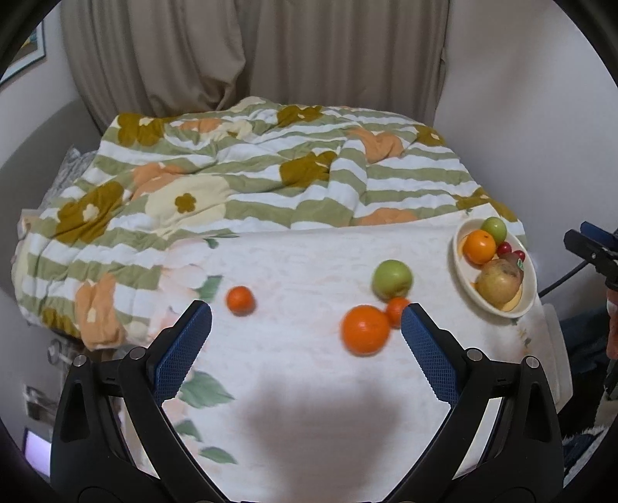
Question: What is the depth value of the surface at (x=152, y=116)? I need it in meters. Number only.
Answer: 1.013

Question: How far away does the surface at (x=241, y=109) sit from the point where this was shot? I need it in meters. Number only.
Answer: 1.016

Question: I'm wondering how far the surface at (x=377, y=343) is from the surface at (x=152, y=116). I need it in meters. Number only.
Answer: 1.472

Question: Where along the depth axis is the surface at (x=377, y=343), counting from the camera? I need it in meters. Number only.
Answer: 0.231

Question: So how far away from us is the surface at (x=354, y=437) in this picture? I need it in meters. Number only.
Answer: 0.189

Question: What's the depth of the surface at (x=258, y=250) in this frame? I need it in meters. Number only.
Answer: 0.346

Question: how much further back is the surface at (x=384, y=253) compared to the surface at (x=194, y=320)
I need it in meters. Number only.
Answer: 0.259

